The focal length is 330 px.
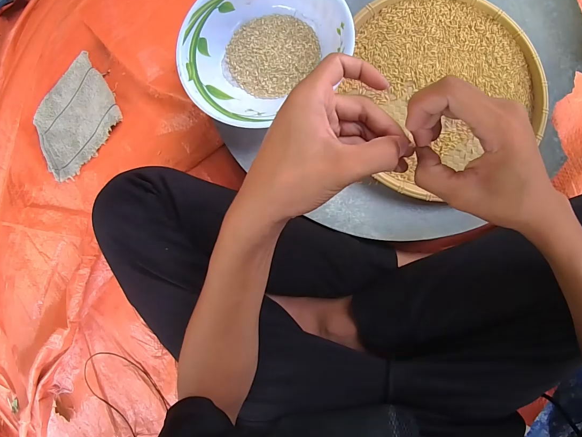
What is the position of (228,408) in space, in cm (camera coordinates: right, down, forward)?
(-7.0, 19.0, 29.0)

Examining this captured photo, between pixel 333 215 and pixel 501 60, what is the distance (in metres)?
0.291

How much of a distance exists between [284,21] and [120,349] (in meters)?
0.613

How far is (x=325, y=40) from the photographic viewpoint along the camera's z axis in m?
0.361

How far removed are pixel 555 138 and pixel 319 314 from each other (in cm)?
36.7

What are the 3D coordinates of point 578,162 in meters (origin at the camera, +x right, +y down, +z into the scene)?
(0.395, -0.090, 0.324)

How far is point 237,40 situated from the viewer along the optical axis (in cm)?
38.1

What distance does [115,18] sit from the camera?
432 millimetres

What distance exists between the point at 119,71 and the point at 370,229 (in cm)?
46.6

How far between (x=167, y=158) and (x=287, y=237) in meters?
0.211

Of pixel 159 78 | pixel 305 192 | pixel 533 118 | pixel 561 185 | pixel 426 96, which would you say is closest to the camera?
pixel 426 96

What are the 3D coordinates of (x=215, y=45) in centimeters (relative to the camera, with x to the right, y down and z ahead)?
(-10.2, -22.0, 37.2)

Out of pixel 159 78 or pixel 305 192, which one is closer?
pixel 305 192

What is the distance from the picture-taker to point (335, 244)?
38.5 cm

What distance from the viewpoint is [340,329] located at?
0.368m

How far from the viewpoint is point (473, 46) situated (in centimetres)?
31.6

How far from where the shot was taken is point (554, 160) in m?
0.296

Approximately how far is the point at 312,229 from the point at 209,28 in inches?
11.19

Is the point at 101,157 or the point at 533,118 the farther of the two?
the point at 101,157

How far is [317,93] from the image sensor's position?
204 millimetres

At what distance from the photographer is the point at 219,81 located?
0.388 metres

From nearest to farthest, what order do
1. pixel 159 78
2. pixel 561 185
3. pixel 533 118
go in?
1. pixel 533 118
2. pixel 561 185
3. pixel 159 78
